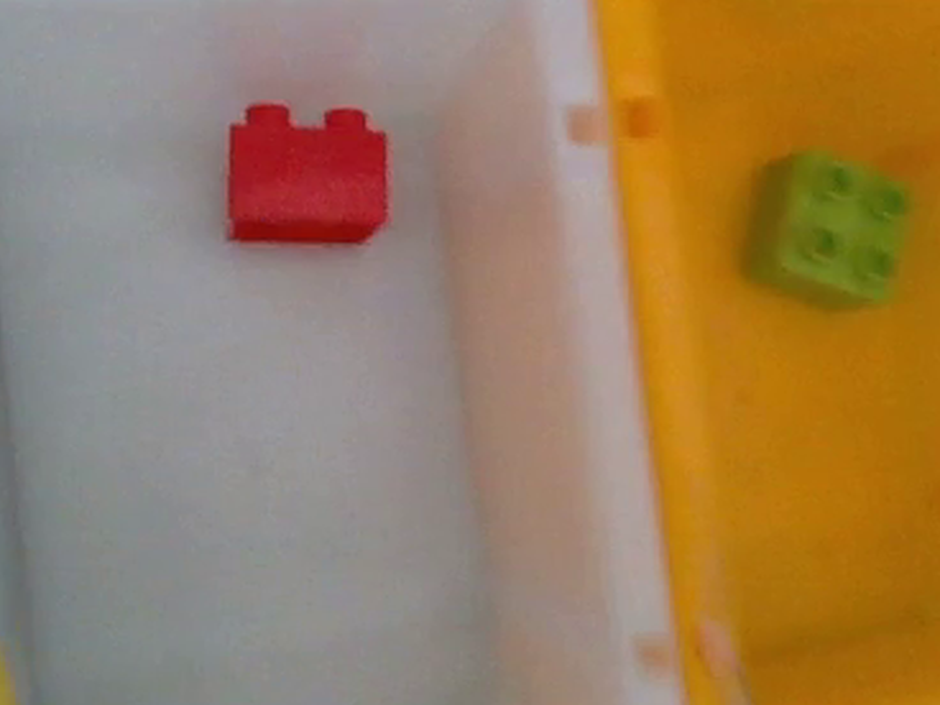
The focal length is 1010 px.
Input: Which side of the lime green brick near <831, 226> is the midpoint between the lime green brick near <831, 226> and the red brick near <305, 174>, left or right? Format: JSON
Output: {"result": "left"}
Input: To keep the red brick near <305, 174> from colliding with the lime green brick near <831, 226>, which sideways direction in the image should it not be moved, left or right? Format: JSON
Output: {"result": "right"}
